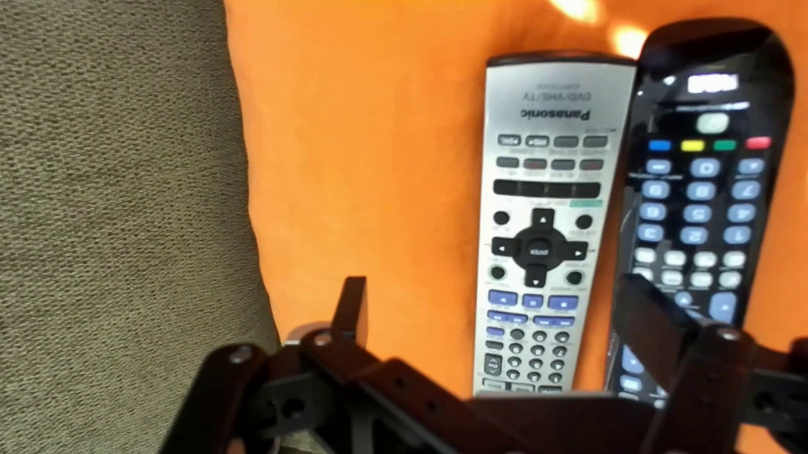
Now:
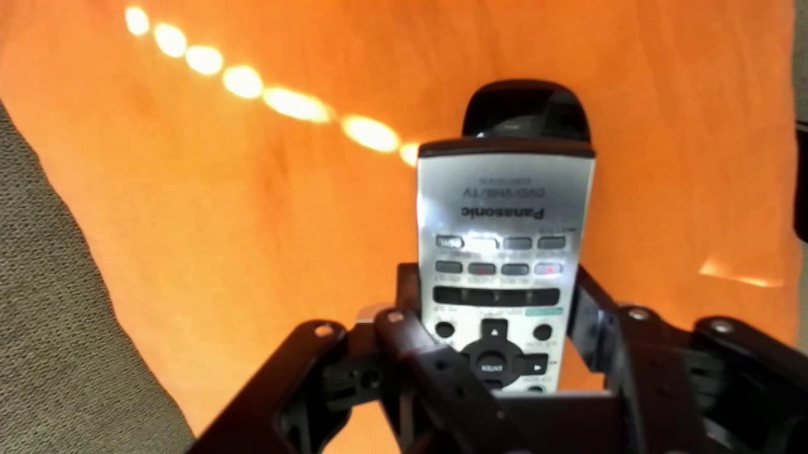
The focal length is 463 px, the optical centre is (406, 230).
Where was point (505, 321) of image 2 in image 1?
moved
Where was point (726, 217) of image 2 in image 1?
out of view
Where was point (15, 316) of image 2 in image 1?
[138, 191]
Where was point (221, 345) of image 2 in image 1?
[367, 256]
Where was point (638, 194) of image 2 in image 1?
out of view
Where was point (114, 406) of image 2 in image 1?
[197, 314]
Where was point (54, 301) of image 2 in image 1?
[174, 187]
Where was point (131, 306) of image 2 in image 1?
[277, 196]
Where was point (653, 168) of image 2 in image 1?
out of view
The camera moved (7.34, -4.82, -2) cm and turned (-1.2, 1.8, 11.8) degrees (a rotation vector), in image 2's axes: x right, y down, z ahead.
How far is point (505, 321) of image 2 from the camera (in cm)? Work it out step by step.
Same point in image 1: it moved, so can't triangulate
Depth by eye ≈ 15.0 cm
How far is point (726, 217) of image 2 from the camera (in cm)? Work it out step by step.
Same point in image 1: out of view, so can't triangulate
Depth by eye ≈ 20.9 cm
